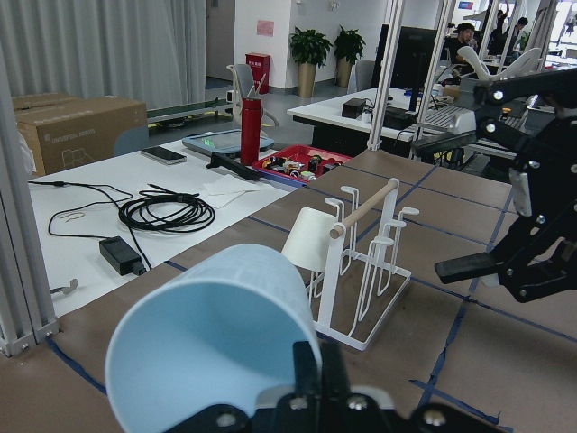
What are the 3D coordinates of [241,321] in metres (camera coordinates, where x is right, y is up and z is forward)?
(-0.026, -0.055, 0.221)

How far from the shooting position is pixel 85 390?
49.4cm

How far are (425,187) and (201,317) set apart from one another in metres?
1.082

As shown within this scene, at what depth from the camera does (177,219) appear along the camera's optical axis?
3.376 ft

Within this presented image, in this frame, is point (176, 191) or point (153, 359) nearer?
point (153, 359)

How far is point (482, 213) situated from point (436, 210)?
0.120 metres

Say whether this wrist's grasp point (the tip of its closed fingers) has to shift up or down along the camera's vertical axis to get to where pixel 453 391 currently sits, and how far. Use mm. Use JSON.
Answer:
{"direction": "down", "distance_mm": 167}

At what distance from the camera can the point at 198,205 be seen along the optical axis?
3.663 feet

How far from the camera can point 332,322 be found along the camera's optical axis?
63.9cm

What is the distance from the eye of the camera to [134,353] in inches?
6.34

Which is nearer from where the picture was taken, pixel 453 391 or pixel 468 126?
pixel 468 126

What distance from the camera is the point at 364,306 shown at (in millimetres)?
682

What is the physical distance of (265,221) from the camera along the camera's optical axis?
0.919 m

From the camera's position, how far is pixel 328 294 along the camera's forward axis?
1.928ft

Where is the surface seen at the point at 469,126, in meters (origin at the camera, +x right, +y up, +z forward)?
(0.112, 0.058, 0.263)

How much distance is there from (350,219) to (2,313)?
0.439 meters

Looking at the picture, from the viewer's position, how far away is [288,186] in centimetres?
128.0

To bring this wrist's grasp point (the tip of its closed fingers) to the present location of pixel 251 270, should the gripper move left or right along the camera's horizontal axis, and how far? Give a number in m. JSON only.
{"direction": "left", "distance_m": 0.028}

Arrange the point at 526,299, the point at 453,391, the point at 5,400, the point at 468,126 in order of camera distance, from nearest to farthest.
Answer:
the point at 468,126
the point at 526,299
the point at 5,400
the point at 453,391

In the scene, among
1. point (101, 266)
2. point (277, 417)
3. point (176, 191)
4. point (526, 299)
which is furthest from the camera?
point (176, 191)

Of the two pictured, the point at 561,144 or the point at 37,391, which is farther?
the point at 37,391

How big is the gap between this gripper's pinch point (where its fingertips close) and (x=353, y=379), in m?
0.421

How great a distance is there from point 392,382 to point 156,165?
1067mm

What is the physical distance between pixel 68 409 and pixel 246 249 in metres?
0.403

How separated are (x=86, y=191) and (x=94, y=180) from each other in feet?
0.242

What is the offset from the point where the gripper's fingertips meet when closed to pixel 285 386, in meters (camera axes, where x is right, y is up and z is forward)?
(-0.015, -0.012, 0.013)

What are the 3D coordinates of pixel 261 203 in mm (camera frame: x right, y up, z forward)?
(-84, 42, 1179)
